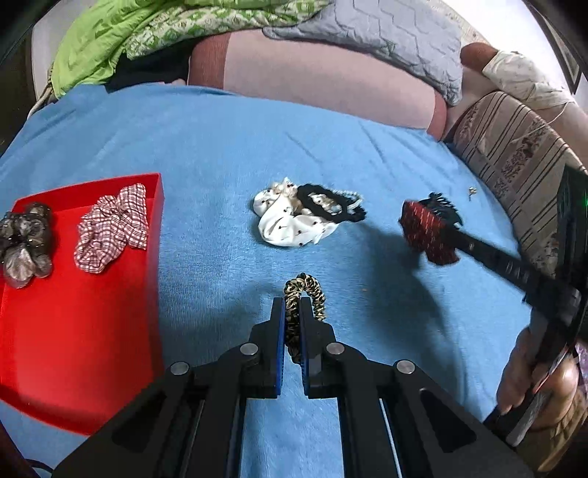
**Question:** Please compare the white scrunchie at (x=290, y=224) and pixel (x=436, y=143) and say which is nearer to the camera.
**Answer:** The white scrunchie at (x=290, y=224).

**Question:** the plaid scrunchie at (x=114, y=228) vs pixel (x=121, y=150), which is further away
**Answer:** Pixel (x=121, y=150).

**Question:** Taking pixel (x=236, y=361) as the closer one, how much farther is pixel (x=430, y=240)? No need to be exact.
**Answer:** About 12cm.

**Question:** Which one's further back, pixel (x=250, y=254) or pixel (x=329, y=413)?
**Answer:** Pixel (x=250, y=254).

**Question:** What's the camera's distance to pixel (x=193, y=328)? No need to be exact.
**Answer:** About 16cm.

**Question:** Estimate the distance that separates pixel (x=193, y=328) and pixel (x=236, y=361). No need to be exact.
**Answer:** About 10cm.

